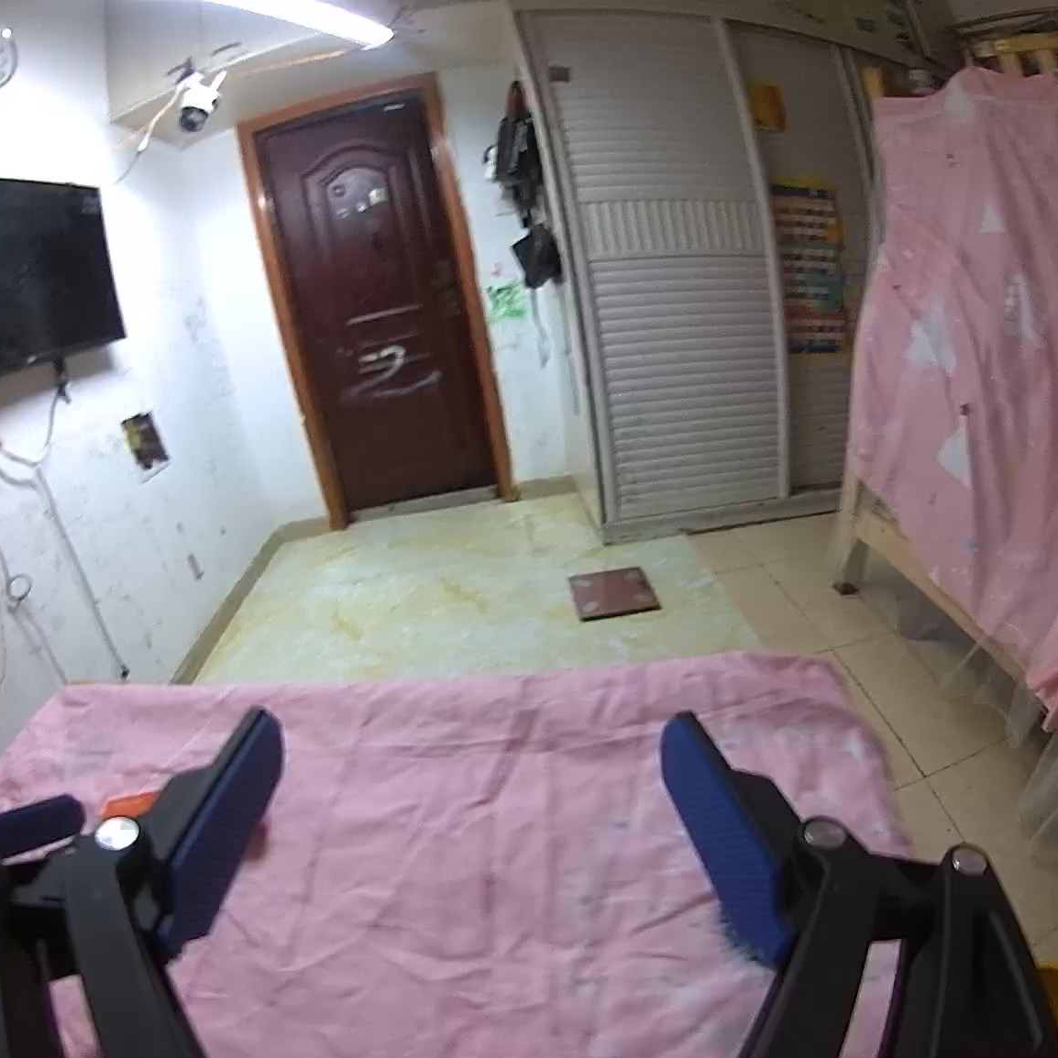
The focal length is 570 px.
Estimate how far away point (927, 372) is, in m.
0.957
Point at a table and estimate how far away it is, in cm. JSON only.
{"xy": [462, 964], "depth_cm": 18.0}
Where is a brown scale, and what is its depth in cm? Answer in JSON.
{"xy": [613, 594], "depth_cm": 178.9}
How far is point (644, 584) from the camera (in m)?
1.801
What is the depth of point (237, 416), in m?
2.394
